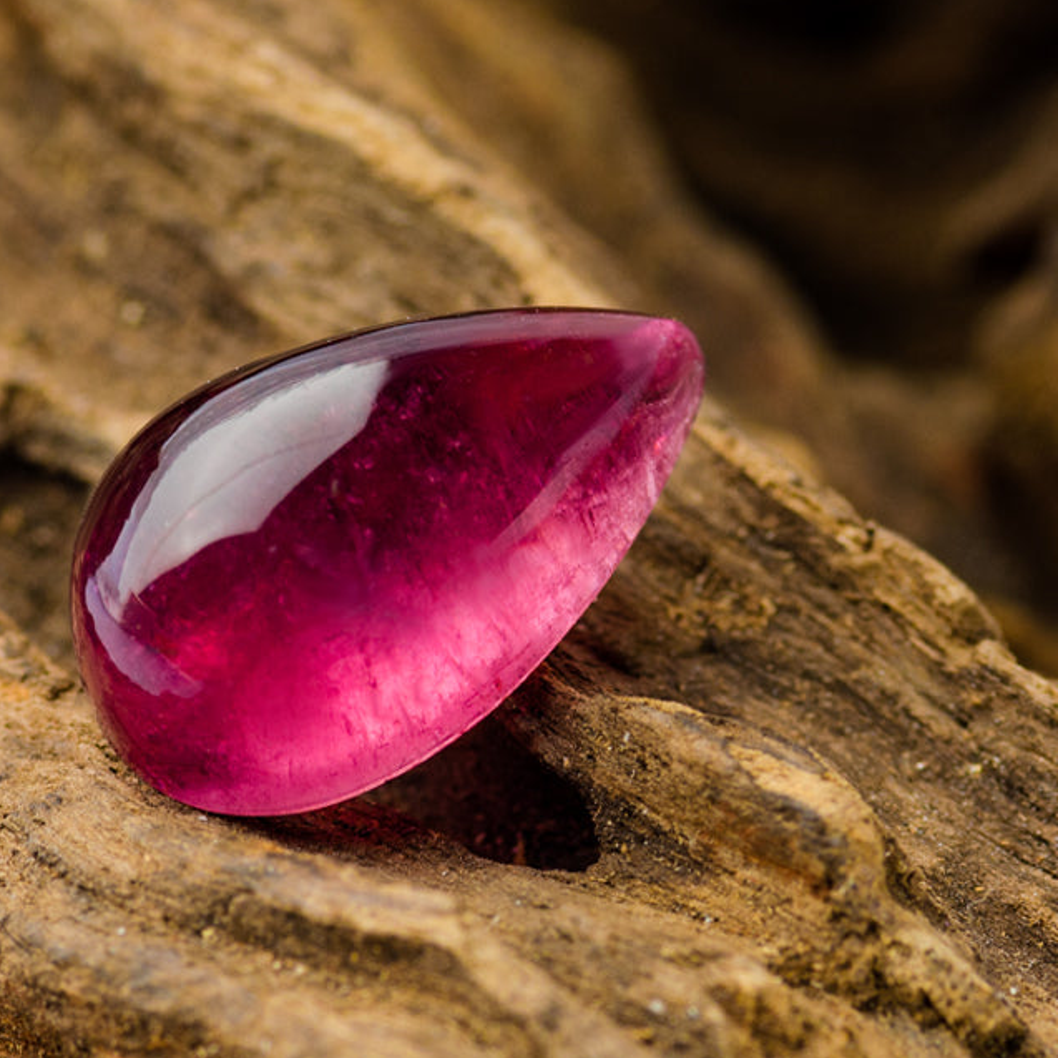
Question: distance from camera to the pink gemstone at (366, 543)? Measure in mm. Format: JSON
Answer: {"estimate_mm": 43}

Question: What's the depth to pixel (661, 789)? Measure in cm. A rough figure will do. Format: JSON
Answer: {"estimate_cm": 4}

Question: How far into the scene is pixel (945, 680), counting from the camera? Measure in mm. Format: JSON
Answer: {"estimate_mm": 47}

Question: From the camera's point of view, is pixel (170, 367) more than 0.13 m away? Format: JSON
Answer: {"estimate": false}

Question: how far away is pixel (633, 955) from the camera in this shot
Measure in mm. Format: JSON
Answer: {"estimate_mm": 41}

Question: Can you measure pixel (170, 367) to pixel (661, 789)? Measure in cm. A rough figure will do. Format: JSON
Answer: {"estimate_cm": 2}

